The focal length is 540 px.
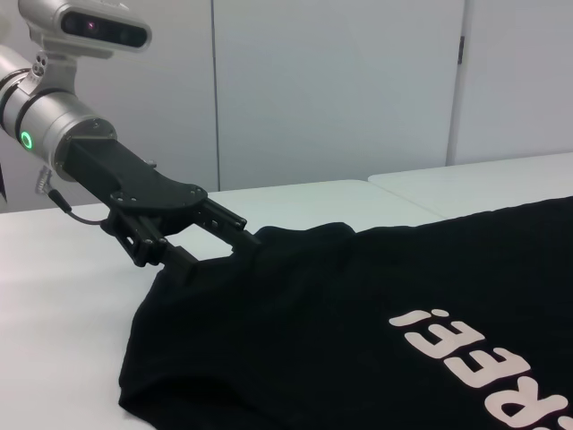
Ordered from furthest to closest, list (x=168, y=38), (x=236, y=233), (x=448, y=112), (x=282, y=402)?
(x=448, y=112) > (x=168, y=38) > (x=236, y=233) > (x=282, y=402)

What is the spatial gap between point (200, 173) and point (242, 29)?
22.2 cm

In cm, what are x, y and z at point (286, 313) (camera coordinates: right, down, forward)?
(-0.4, 7.9, 43.6)

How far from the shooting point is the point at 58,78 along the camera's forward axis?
1.384 feet

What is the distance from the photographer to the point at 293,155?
874 millimetres

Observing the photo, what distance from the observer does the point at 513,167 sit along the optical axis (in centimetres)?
95.1

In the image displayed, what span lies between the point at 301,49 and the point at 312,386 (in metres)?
0.59

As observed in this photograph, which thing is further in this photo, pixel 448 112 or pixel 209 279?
pixel 448 112

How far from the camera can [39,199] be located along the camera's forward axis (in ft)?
2.65

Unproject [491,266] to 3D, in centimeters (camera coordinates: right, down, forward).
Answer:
(19.7, 4.9, 53.7)

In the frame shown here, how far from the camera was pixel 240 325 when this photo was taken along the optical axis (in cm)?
41.8

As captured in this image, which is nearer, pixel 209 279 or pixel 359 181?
pixel 209 279

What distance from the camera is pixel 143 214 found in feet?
1.27

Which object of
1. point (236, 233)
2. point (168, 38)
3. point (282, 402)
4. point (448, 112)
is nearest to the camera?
point (282, 402)

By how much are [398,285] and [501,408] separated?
6.59 inches

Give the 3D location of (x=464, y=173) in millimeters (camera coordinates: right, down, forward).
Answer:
(287, -72, 908)

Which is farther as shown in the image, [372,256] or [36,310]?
[372,256]

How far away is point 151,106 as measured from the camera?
2.567 ft

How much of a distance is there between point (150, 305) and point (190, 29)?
460 mm

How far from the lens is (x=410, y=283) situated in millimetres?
492

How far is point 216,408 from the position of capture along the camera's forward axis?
1.083 ft

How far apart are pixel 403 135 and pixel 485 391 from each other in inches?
24.70

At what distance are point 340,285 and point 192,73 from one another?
0.44 m
